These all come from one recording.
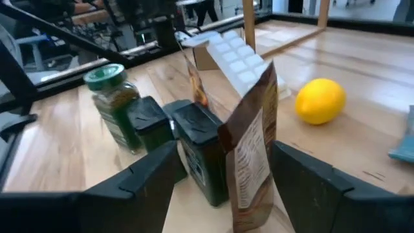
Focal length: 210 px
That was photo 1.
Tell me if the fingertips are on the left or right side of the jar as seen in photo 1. right
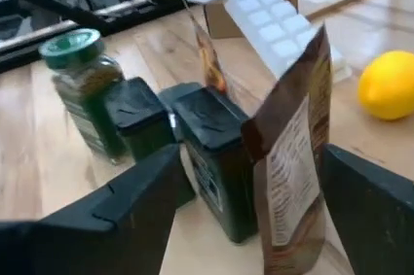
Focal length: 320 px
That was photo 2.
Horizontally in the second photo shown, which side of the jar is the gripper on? right
